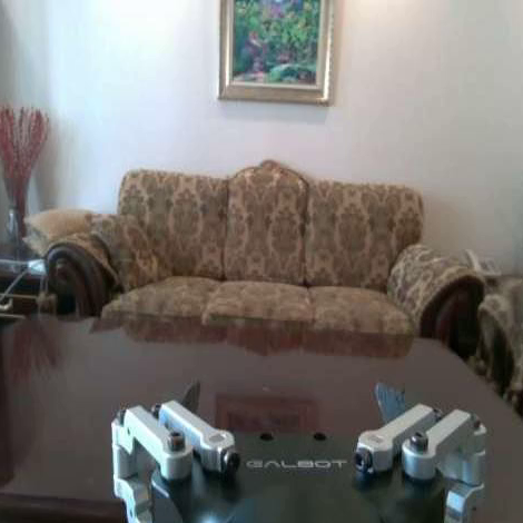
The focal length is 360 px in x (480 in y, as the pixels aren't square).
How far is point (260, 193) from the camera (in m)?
2.49
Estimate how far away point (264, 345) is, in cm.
138.6
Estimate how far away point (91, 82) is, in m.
2.73
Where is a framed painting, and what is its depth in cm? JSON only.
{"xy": [276, 41], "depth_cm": 261.5}
